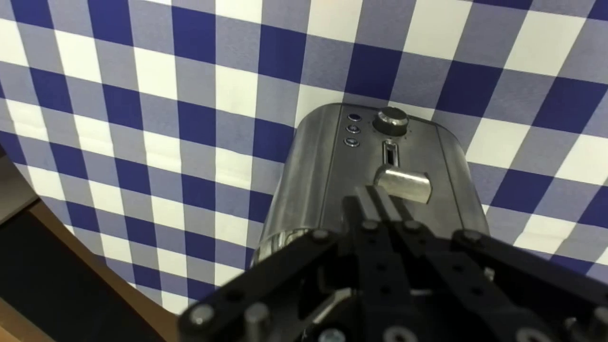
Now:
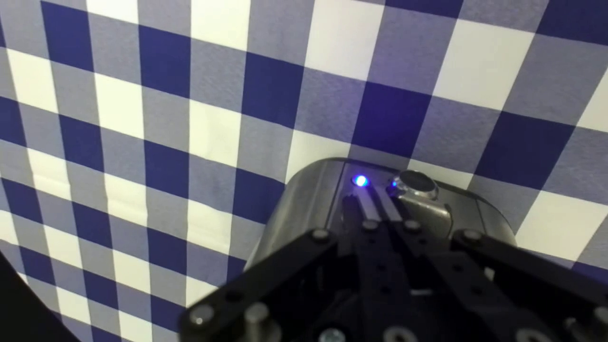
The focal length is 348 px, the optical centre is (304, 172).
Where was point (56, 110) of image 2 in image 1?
[100, 80]
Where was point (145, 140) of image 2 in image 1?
[178, 101]
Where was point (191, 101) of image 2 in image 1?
[216, 66]
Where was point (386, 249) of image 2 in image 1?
on the gripper
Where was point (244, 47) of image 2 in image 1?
[259, 21]
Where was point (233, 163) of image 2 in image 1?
[252, 114]
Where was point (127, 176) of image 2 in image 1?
[163, 132]
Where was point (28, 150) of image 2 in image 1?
[75, 116]
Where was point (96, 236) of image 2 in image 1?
[136, 185]
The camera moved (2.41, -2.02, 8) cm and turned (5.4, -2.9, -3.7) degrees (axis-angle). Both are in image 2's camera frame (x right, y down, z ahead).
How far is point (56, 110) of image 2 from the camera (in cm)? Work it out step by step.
Same point in image 1: (100, 80)
Lens distortion: small
Corrected for the turn = (100, 80) rotated by (-5.4, 2.9, 3.7) degrees = (132, 105)
Disparity in x = 132 - 56 = 76 px
Pixels from centre = 132 - 304 = -172 px
Depth = (focal length * move right - pixels from centre * move ahead) / disparity = (348 * 2.41 - (-172) * 8) / 76 = (838.68 - (-1376)) / 76 = 2214.68 / 76 = 29.1 cm
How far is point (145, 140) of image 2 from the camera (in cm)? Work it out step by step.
Same point in image 1: (178, 101)
Lens distortion: small
Corrected for the turn = (178, 101) rotated by (-5.4, 2.9, 3.7) degrees = (203, 128)
Disparity in x = 203 - 145 = 58 px
Pixels from centre = 203 - 304 = -101 px
Depth = (focal length * move right - pixels from centre * move ahead) / disparity = (348 * 2.41 - (-101) * 8) / 58 = (838.68 - (-808)) / 58 = 1646.68 / 58 = 28.4 cm
